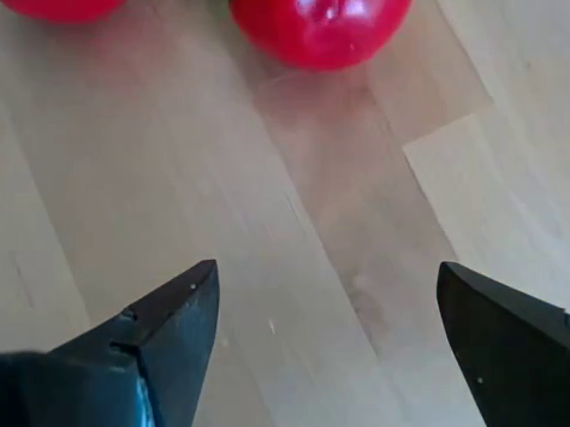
**Along the hand's own axes, what displacement gets it to the red tomato near (x=322, y=34), in cm?**
0.2 centimeters to the left, 6.7 centimeters up, 4.6 centimeters forward

